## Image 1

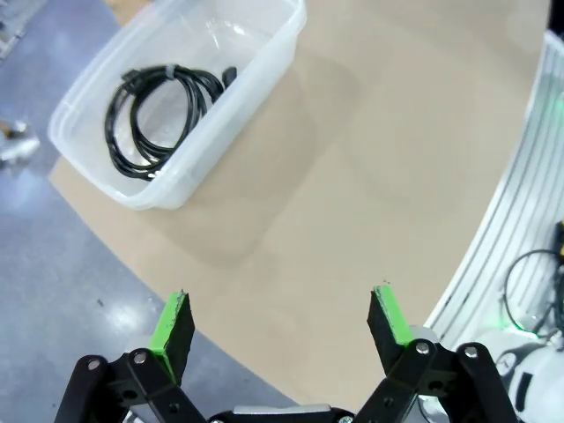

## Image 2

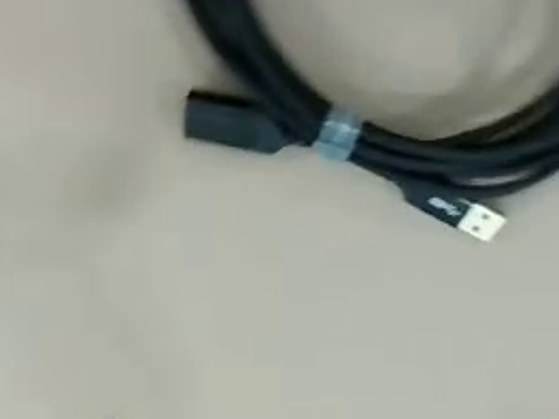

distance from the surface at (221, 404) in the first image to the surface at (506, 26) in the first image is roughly 158.1 centimeters
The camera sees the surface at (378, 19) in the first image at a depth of 45.1 centimeters.
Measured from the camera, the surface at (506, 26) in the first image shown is 44.1 centimeters away.
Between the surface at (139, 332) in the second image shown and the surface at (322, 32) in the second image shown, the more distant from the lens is the surface at (139, 332) in the second image shown.
